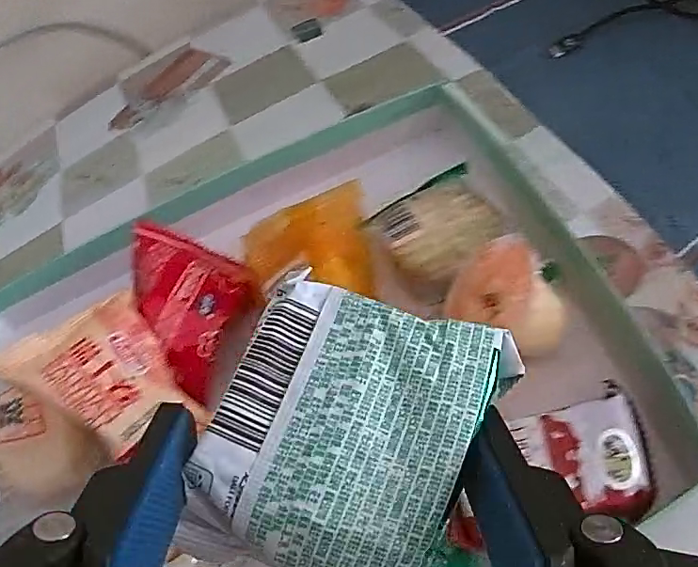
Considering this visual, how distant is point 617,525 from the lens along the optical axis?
0.078 m

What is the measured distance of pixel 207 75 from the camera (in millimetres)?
408

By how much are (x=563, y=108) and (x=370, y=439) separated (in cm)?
25.7

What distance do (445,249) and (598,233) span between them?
0.077m

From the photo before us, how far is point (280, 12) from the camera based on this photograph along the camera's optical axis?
16.54 inches

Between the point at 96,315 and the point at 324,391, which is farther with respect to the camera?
the point at 96,315

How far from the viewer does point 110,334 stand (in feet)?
0.668

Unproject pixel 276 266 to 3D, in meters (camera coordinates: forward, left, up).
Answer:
(0.235, 0.030, 0.007)

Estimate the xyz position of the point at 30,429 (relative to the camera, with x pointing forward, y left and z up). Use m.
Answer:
(0.216, 0.136, -0.064)

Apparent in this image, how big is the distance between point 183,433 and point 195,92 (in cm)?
34.6

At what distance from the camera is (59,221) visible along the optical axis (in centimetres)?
36.3

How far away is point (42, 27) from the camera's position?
398mm

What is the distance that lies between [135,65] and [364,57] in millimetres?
205

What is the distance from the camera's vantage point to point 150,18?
1.436 feet

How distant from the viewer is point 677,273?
0.229 m

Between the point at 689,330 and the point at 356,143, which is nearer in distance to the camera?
the point at 689,330

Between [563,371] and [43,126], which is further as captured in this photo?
[43,126]
